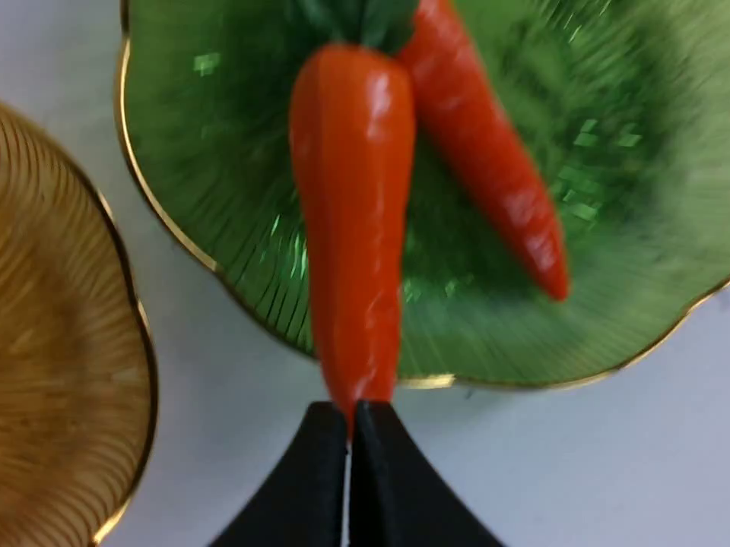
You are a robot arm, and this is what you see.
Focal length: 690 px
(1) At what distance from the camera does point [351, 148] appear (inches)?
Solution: 7.9 inches
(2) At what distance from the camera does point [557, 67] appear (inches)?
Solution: 11.7 inches
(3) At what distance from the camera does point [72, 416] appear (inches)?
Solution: 10.0 inches
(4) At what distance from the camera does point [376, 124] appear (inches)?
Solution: 8.1 inches
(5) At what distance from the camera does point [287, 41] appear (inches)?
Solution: 10.3 inches
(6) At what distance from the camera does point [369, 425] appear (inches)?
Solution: 4.1 inches
